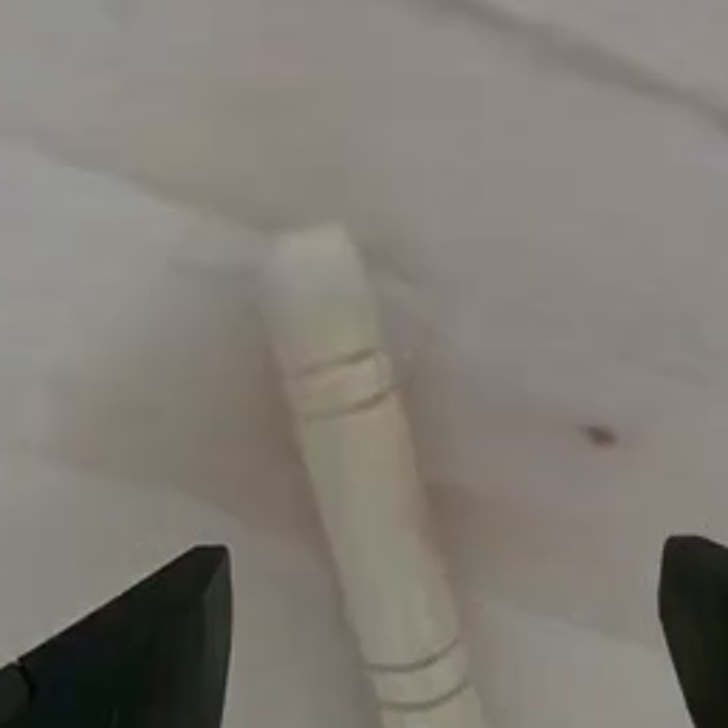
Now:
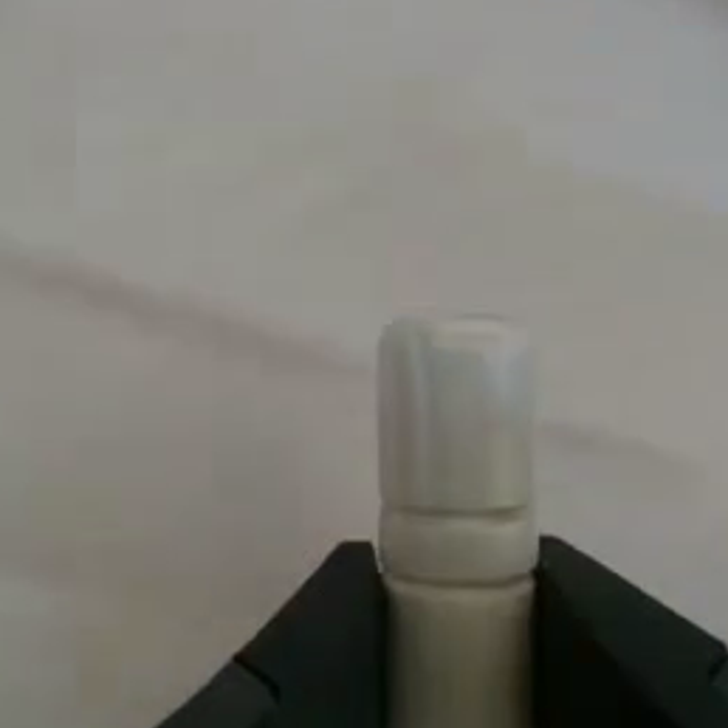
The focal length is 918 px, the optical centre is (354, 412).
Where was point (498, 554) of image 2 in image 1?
moved
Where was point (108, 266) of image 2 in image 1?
out of view
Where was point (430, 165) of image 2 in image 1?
out of view
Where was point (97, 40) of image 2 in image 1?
out of view
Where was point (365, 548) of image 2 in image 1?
on the gripper
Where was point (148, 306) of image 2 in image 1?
out of view
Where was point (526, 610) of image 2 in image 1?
on the gripper
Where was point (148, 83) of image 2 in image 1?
out of view
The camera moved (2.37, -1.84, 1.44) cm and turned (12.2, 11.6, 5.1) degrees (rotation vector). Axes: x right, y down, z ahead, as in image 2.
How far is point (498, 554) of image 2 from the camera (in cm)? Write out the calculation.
In image 1: it moved, so can't triangulate
Estimated depth ≈ 8.9 cm
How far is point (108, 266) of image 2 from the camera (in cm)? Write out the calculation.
In image 1: out of view, so can't triangulate
Estimated depth ≈ 14.7 cm
